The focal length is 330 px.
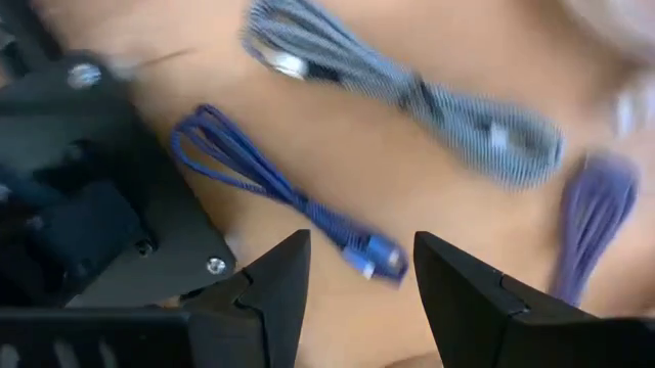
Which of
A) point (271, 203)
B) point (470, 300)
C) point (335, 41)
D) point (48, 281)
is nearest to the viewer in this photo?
point (470, 300)

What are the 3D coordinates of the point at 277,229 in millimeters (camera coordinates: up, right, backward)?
(-24, -31, -194)

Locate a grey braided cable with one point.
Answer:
[410, 92]

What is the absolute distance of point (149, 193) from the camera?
155 mm

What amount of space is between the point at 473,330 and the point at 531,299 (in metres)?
0.014

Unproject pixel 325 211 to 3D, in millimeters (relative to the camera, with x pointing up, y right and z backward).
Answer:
(-13, -3, -187)

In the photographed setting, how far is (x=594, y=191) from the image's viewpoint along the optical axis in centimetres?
18.5

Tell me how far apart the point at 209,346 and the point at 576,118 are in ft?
0.666

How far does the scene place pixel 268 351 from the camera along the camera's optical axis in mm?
62

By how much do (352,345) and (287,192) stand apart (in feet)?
0.419

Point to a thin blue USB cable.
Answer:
[281,199]

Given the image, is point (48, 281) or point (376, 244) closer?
point (48, 281)

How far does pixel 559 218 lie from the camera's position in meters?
0.196

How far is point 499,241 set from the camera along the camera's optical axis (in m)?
0.201

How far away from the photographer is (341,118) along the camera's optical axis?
16.9cm

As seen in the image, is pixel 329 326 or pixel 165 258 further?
pixel 329 326

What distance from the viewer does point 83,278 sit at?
12.3cm

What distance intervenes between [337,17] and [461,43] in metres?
0.060

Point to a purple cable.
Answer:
[587, 221]

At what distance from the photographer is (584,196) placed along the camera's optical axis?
0.615 feet
